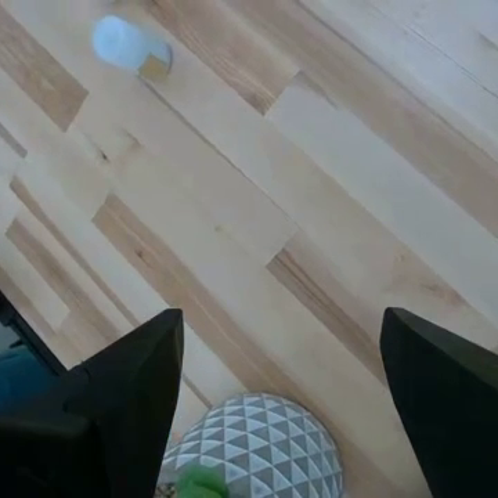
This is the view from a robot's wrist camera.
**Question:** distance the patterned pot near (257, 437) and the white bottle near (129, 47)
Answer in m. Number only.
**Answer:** 0.29

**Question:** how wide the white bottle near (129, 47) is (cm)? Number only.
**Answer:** 3

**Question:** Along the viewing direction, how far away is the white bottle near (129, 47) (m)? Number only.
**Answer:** 0.32

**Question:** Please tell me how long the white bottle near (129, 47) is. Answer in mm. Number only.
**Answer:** 63

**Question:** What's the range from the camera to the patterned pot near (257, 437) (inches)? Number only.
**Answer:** 12

